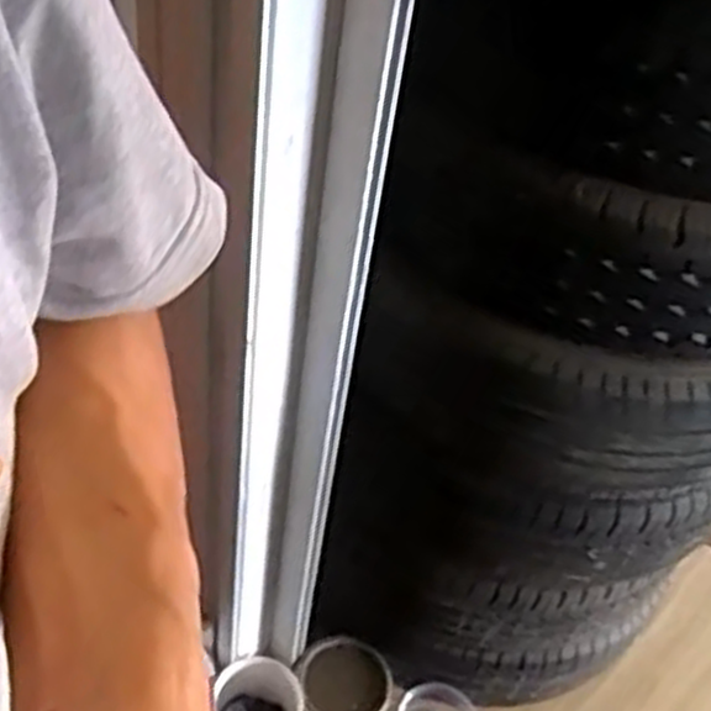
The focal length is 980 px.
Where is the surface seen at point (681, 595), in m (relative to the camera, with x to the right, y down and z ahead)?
(0.516, 0.381, 1.593)

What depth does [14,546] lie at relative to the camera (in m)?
0.294

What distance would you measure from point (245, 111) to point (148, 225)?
34.9cm

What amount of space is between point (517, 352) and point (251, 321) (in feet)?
0.809

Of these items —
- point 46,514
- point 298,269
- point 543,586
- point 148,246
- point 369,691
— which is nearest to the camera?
point 46,514

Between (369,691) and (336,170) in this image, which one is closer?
(336,170)

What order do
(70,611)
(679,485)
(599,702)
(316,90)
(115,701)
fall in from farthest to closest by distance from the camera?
(599,702), (679,485), (316,90), (70,611), (115,701)

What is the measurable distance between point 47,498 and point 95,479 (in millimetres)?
16

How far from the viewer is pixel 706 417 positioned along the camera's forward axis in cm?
89.2

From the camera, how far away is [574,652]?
131.6 centimetres

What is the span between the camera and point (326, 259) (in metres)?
0.778

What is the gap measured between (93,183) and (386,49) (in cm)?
35.5

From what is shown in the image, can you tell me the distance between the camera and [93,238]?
0.317m

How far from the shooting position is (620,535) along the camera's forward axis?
40.30 inches

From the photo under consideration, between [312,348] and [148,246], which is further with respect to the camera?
[312,348]

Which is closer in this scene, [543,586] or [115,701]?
[115,701]

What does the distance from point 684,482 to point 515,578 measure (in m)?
0.233

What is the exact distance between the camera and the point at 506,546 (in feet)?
3.526

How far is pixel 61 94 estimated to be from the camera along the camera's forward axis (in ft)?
0.914

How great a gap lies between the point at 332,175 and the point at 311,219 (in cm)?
5.2

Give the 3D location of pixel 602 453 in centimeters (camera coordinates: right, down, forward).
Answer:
(22.5, 8.9, 91.1)

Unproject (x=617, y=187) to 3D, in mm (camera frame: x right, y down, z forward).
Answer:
(201, -130, 763)

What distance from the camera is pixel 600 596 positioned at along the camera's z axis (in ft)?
3.837
